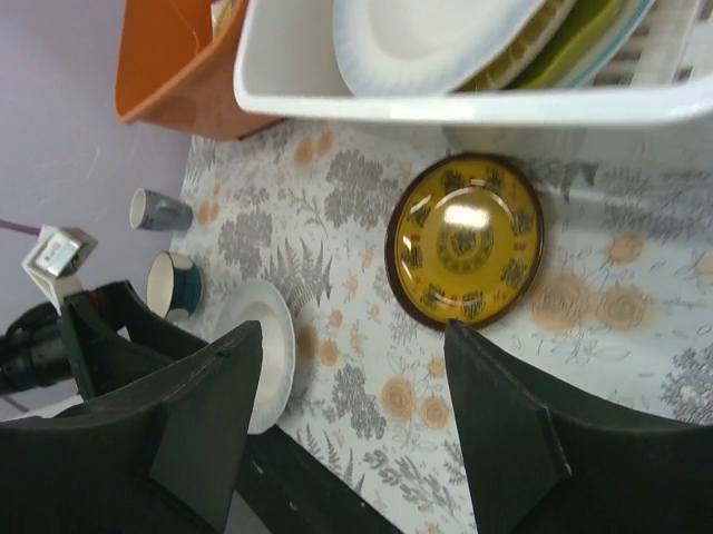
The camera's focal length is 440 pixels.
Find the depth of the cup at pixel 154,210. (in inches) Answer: Close to 28.4 in.
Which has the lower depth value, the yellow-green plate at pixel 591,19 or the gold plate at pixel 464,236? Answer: The yellow-green plate sits closer.
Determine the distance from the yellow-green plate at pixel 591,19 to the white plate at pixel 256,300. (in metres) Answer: About 0.438 m apart.
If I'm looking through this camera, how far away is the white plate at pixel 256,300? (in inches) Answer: The depth is 21.6 in.
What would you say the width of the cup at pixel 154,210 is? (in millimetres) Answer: Close to 59 mm.
